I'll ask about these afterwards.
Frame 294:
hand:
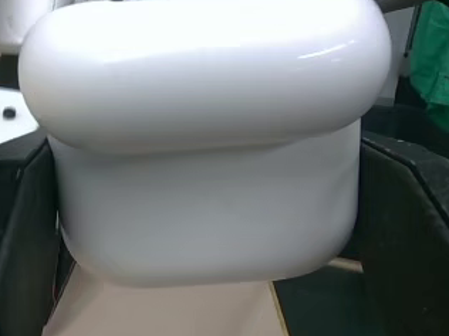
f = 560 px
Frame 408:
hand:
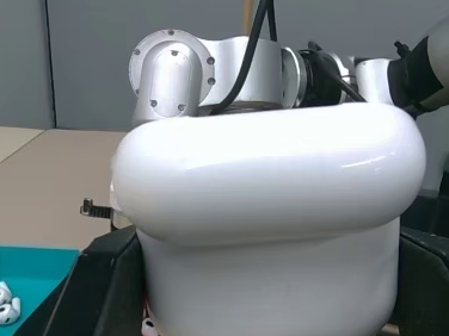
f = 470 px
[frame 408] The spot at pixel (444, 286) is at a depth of 0.07 metres.
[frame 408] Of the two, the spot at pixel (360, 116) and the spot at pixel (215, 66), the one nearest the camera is the spot at pixel (360, 116).
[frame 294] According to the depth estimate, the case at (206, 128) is 0.08 metres from the camera.
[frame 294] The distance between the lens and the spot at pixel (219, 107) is 0.07 metres.
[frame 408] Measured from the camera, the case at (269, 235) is 0.08 metres away.
